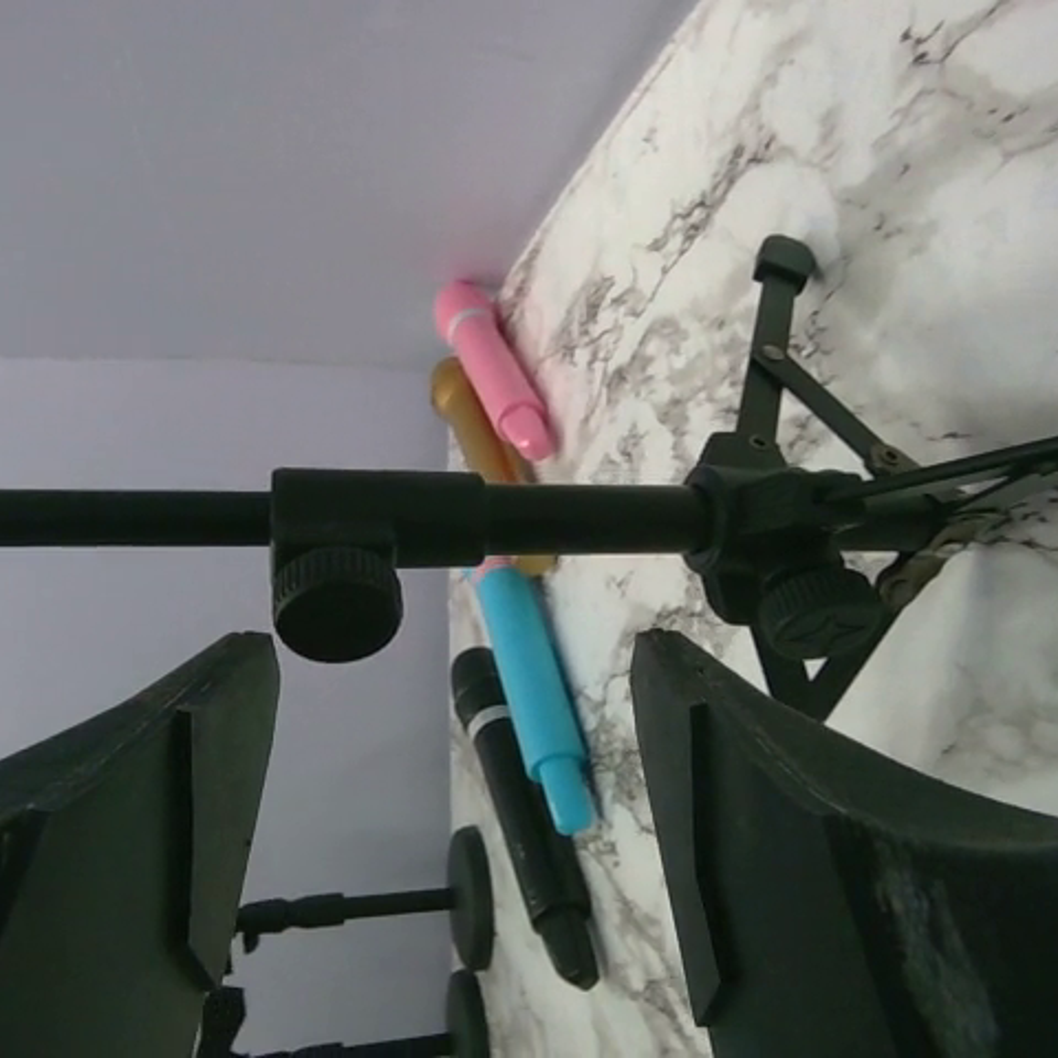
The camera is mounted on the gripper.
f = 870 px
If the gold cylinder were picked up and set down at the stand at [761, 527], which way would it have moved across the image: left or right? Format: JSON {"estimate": "right"}
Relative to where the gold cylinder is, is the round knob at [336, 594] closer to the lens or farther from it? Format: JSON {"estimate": "closer"}
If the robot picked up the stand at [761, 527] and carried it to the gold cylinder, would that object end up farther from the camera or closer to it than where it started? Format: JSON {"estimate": "farther"}
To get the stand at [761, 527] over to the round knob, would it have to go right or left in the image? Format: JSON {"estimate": "left"}
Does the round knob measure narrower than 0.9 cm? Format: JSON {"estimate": false}
